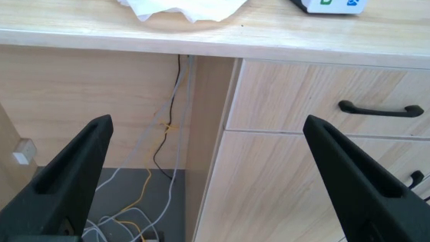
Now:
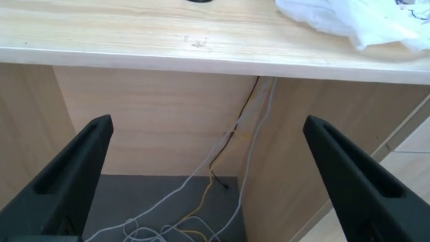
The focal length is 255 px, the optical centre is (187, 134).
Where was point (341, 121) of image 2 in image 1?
[210, 104]
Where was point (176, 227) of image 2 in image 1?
[114, 218]
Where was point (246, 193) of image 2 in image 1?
[185, 185]
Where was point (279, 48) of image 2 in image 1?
[64, 20]
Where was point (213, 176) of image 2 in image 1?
[157, 168]
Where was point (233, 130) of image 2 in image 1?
[168, 123]
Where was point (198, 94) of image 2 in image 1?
[123, 83]
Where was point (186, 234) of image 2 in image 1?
[124, 225]
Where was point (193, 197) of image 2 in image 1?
[135, 189]
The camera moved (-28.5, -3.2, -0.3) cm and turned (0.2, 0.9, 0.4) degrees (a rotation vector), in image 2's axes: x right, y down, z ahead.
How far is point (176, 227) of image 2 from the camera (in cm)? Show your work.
In image 1: (114, 218)
Lens distortion: small
Without the rotation = (114, 218) rotated by (-0.2, -0.9, -0.4) degrees = (110, 220)
Shift in x = 110 - 176 = -66 px
Pixels from centre = 110 - 187 = -77 px
Depth = (focal length * move right - pixels from centre * move ahead) / shift = (255 * (-28.5) - (-77) * (-0.3)) / (-66) = (-7267.5 - 23.1) / (-66) = -7290.6 / (-66) = 110.5 cm
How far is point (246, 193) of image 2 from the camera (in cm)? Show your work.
In image 1: (185, 185)
Lens distortion: small
Without the rotation = (185, 185) rotated by (-0.2, -0.9, -0.4) degrees = (181, 186)
Shift in x = 181 - 246 = -65 px
Pixels from centre = 181 - 187 = -6 px
Depth = (focal length * move right - pixels from centre * move ahead) / shift = (255 * (-28.5) - (-6) * (-0.3)) / (-65) = (-7267.5 - 1.8) / (-65) = -7269.3 / (-65) = 111.8 cm
